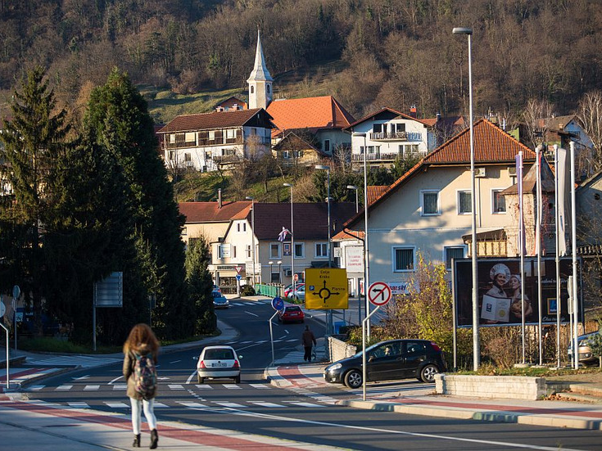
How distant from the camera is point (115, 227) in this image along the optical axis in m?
50.8

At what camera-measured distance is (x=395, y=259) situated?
5555 centimetres

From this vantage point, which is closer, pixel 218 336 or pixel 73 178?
pixel 73 178

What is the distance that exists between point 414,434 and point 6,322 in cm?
3613

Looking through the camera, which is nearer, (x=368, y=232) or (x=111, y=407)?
(x=111, y=407)

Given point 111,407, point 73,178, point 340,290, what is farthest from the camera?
point 73,178

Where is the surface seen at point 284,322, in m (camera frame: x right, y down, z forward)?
(-1.20, 7.09, 68.68)

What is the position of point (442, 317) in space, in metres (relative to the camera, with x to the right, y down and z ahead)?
(5.14, 3.33, 34.04)

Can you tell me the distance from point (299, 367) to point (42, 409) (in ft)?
62.9

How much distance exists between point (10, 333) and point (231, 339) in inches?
579

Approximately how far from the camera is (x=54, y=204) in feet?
162

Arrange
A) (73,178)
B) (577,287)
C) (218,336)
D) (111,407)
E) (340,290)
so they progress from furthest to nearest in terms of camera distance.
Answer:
(218,336)
(73,178)
(340,290)
(577,287)
(111,407)

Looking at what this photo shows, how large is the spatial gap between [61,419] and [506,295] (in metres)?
15.0

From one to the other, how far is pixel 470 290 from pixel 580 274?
3.22 m

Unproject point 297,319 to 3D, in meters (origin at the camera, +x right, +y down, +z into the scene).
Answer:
(-0.24, 6.96, 69.19)

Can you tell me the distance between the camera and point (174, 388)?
1197 inches

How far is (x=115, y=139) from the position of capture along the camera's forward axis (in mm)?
57445

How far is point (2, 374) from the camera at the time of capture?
111 ft

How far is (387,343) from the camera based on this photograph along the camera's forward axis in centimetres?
2940

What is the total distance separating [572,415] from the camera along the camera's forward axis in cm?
1677

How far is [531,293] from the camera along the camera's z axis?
2822 centimetres

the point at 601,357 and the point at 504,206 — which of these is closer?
the point at 601,357

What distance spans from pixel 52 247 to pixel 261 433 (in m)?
34.4
